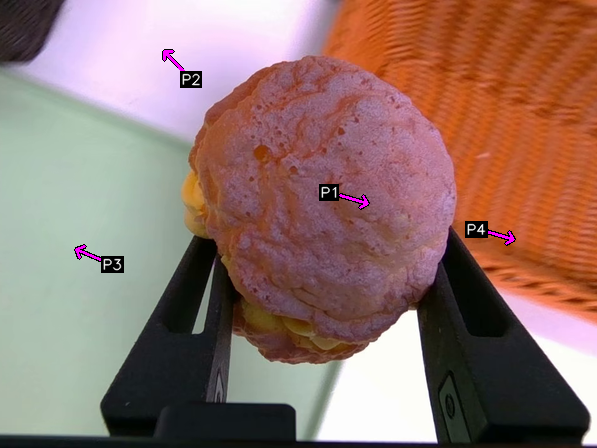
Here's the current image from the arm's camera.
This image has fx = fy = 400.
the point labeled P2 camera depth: 33.0 cm.
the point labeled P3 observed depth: 29.8 cm.
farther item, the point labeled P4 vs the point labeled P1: The point labeled P4.
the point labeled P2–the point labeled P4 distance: 31.5 cm.
